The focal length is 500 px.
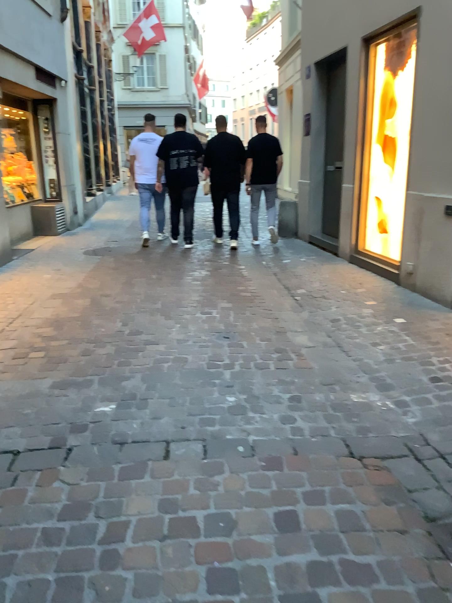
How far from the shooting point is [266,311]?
419 centimetres

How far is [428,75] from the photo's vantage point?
13.3 feet

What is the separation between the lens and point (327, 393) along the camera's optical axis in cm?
273

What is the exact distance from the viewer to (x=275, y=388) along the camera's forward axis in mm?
2803

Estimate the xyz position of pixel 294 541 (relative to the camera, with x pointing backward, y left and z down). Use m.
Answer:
(-1.66, -0.23, 0.81)

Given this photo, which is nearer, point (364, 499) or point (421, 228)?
point (364, 499)

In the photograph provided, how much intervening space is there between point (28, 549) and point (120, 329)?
7.23ft

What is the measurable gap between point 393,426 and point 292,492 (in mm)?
740

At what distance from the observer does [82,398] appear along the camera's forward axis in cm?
271

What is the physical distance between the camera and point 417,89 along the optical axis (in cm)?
417

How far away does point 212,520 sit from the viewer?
1756mm

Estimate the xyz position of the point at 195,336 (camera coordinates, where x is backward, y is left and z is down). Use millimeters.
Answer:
(-3615, 213, 301)

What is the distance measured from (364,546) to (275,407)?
100 centimetres

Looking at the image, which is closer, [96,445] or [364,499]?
[364,499]

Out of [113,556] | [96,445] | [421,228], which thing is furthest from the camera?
[421,228]

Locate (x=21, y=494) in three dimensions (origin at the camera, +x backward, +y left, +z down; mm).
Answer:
(-1933, 783, 767)

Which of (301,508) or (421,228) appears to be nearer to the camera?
(301,508)

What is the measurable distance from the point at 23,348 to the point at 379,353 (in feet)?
7.79

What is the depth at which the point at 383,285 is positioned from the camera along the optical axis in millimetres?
4789

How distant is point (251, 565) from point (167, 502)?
42 centimetres

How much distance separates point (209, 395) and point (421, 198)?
2.65 m

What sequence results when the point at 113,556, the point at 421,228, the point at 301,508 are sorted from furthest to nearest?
1. the point at 421,228
2. the point at 301,508
3. the point at 113,556

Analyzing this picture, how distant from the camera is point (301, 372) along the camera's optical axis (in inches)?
119
